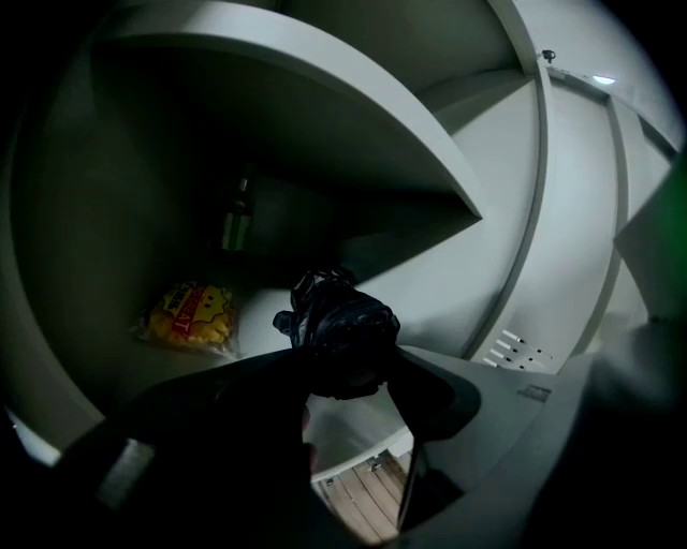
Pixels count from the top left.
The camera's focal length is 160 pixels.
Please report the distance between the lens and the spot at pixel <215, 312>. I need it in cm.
Around 12.9 centimetres
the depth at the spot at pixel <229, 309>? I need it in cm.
Around 14.6 centimetres
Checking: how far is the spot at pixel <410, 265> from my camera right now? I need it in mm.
Around 204 millimetres
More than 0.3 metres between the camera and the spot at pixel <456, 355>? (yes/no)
No
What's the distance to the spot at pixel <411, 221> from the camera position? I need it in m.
Around 0.211 metres
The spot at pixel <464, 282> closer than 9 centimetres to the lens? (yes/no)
No
